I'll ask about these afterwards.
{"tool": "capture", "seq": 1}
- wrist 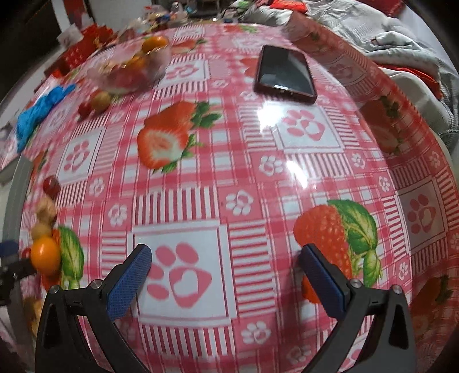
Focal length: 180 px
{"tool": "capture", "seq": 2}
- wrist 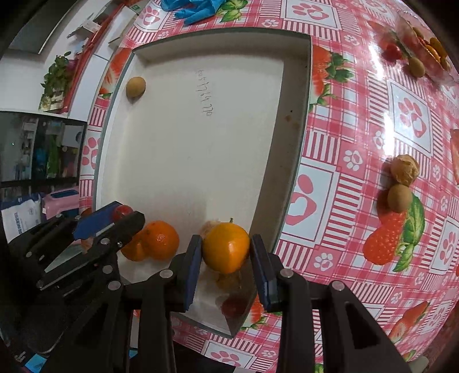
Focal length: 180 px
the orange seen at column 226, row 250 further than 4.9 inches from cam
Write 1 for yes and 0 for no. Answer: 0
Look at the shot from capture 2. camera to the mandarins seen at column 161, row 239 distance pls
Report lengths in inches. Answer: The distance between the lens and the mandarins seen at column 161, row 239 is 5.9 inches.
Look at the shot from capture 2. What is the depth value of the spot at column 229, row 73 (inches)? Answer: Along the camera's viewing axis, the spot at column 229, row 73 is 5.7 inches out.
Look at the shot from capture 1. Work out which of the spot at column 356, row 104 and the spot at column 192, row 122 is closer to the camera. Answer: When the spot at column 356, row 104 and the spot at column 192, row 122 are compared by distance to the camera, the closer is the spot at column 192, row 122.
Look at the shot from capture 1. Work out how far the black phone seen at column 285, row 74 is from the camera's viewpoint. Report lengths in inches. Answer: The photo places the black phone seen at column 285, row 74 at a depth of 7.2 inches.
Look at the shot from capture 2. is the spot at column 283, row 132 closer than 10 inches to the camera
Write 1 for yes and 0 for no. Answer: 1
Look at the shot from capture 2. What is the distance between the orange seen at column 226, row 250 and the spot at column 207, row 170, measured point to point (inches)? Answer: The actual distance between the orange seen at column 226, row 250 and the spot at column 207, row 170 is close to 3.3 inches.
